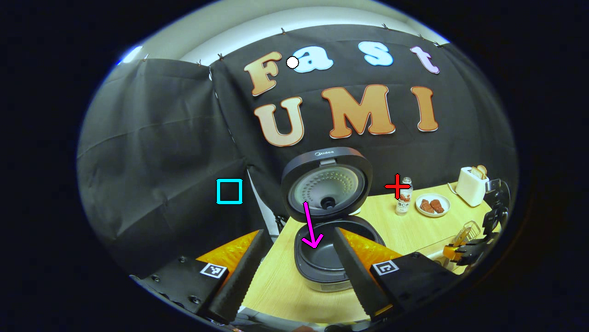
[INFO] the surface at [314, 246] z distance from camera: 447 mm.
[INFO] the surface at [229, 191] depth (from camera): 897 mm.
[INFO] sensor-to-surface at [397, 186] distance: 736 mm.
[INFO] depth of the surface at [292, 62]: 686 mm.
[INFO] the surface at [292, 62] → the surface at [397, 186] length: 1077 mm.
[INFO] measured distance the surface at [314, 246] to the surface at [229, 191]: 684 mm.
